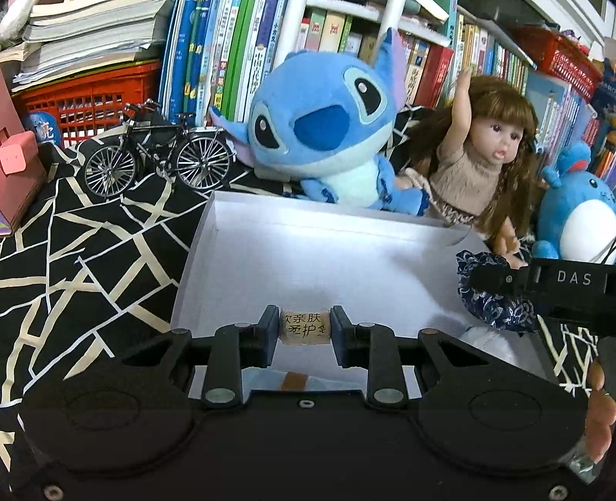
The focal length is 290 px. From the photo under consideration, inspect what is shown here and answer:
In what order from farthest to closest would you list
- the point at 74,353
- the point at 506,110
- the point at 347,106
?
the point at 506,110 > the point at 347,106 > the point at 74,353

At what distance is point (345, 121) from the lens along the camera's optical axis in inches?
8.73

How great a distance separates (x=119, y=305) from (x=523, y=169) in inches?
17.79

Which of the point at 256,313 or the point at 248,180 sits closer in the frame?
the point at 256,313

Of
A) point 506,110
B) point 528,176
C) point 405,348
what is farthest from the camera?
point 528,176

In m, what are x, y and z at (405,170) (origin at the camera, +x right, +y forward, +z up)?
(0.133, 0.359, 0.096)

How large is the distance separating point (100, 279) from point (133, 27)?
0.25 metres

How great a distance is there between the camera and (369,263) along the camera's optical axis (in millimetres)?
263

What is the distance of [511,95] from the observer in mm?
234

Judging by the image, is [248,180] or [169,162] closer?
[169,162]

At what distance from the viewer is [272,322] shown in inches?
4.61

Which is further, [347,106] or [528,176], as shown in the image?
[528,176]

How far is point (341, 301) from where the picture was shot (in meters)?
0.23

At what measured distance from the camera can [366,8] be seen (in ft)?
0.83

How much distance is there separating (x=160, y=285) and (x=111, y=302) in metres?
0.04

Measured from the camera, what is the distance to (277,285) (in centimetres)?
22.4

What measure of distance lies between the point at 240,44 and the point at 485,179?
339 millimetres

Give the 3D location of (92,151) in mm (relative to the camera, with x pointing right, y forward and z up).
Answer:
(-243, 249, 104)

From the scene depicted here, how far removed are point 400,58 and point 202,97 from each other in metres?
0.23

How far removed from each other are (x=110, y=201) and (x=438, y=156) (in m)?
0.40

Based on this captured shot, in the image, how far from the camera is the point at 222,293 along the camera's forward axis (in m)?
0.21

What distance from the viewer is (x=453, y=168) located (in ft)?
1.03

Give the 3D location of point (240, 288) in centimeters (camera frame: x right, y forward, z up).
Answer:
(-5.0, 21.4, -3.5)
